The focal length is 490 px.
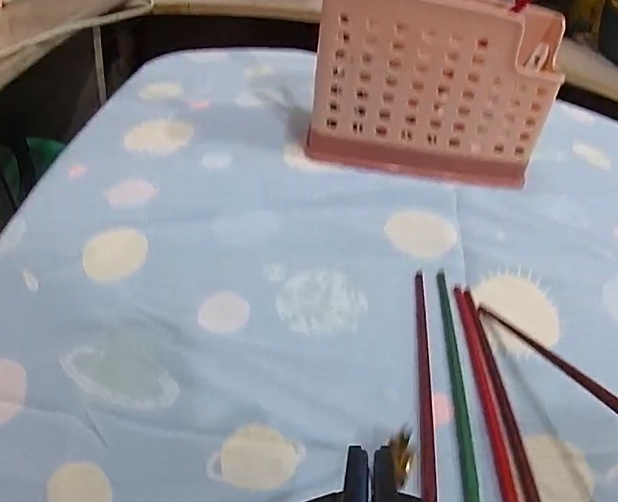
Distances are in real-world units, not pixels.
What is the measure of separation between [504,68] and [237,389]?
0.915 feet

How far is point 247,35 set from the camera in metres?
0.646

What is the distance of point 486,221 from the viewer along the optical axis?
1.126 ft

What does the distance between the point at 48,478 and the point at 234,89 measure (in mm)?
396

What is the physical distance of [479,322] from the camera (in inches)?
10.75

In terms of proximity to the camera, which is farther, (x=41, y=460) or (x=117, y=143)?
(x=117, y=143)

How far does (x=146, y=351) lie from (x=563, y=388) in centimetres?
23.7

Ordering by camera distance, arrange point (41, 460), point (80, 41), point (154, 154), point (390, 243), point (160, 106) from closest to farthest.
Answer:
point (41, 460) < point (390, 243) < point (154, 154) < point (160, 106) < point (80, 41)

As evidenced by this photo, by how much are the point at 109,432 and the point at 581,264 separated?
1.078 ft

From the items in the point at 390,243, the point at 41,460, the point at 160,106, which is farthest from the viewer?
the point at 160,106

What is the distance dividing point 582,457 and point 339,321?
0.515 ft

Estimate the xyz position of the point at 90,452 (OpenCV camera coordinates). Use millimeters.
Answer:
(-110, 92, 204)

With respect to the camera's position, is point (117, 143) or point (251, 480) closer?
point (251, 480)

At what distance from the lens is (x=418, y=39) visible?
12.06 inches

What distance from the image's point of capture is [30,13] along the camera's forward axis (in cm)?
50.7

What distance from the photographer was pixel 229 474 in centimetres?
20.3

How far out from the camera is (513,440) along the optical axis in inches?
8.59

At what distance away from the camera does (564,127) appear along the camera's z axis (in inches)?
19.59

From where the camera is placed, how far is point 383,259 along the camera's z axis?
1.010 ft

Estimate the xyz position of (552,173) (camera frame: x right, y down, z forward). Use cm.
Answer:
(22.2, -7.9, 40.8)

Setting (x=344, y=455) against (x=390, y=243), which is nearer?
(x=344, y=455)

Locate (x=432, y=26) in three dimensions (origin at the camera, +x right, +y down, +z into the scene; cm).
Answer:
(7.8, -15.6, 29.8)

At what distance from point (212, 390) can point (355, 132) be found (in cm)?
22.5
